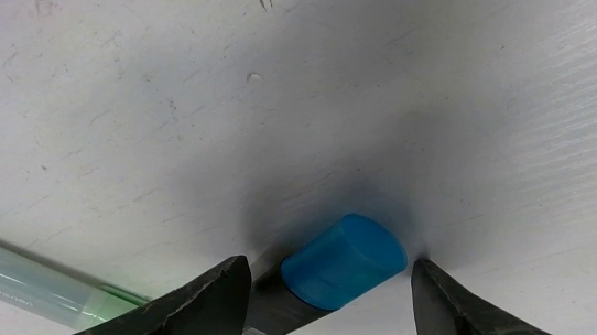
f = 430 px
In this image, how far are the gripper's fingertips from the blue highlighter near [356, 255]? 26 mm from the fingertips.
